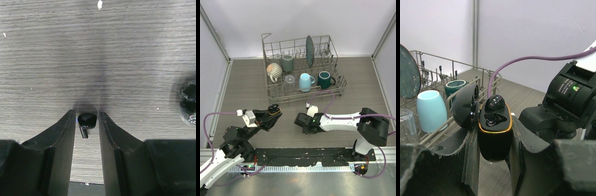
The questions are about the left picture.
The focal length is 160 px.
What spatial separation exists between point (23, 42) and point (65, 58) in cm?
3.7

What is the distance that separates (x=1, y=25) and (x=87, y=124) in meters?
0.11

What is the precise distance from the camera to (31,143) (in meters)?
0.07

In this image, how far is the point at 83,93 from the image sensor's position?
142mm

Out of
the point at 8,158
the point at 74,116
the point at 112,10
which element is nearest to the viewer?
the point at 8,158

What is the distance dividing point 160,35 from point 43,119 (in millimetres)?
127

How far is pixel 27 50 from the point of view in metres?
0.13

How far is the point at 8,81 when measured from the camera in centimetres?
14.3

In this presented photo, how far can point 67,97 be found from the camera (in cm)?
14.5

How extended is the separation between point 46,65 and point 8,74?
0.126 ft

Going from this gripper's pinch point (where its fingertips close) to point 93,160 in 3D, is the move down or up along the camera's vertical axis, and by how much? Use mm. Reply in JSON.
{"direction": "down", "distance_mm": 51}

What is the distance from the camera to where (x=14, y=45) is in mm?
128

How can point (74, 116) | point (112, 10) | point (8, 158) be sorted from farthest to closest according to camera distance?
point (74, 116) > point (112, 10) > point (8, 158)

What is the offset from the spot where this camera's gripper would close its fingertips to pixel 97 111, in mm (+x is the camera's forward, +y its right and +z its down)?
(0, 10, -5)

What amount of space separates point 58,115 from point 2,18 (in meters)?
0.09

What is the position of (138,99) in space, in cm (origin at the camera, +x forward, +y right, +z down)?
(14.1, 3.5, 0.2)

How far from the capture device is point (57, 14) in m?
0.12

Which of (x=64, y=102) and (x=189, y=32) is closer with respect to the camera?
(x=189, y=32)

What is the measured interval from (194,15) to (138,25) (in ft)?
0.12

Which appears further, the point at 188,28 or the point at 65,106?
the point at 65,106

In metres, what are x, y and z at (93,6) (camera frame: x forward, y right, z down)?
(0.112, -0.003, -0.065)

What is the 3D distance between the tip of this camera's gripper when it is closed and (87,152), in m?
0.05

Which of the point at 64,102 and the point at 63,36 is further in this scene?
the point at 64,102

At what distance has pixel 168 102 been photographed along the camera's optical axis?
0.14m

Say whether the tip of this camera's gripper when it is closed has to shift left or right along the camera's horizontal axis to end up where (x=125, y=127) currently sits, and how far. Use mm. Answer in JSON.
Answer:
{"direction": "right", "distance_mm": 37}

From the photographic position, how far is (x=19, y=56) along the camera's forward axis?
132 mm

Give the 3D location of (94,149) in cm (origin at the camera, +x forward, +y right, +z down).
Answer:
(17.0, -0.4, 5.5)
